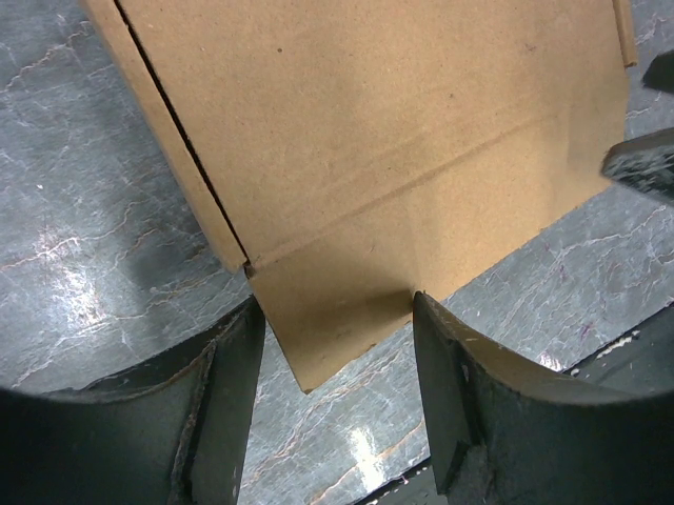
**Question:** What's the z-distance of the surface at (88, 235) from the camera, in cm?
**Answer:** approximately 14.4 cm

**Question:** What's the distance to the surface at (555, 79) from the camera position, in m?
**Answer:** approximately 0.152 m

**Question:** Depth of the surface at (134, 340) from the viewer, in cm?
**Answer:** approximately 15.3 cm

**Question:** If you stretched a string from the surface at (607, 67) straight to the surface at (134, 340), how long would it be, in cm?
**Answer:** approximately 21.3 cm

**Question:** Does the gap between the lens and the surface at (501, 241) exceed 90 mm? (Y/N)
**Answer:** Y

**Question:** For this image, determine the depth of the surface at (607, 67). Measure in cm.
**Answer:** approximately 16.4 cm

